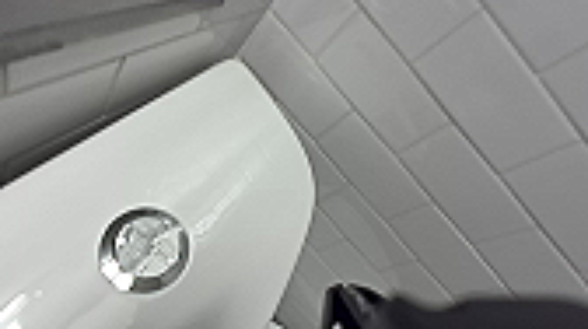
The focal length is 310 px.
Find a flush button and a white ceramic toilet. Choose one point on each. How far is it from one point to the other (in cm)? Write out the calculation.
Flush button: pixel (145, 246), depth: about 23.0 cm
White ceramic toilet: pixel (155, 222), depth: about 24.3 cm
Gap across the image: about 1.6 cm
Depth gap = 24.3 - 23.0 = 1.3 cm
Straight-line distance = sqrt(gap across the image^2 + depth gap^2) = sqrt(1.6^2 + 1.3^2) = 2.1 cm
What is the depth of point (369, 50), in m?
0.356
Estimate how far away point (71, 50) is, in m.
0.193
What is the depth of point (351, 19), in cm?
34.9
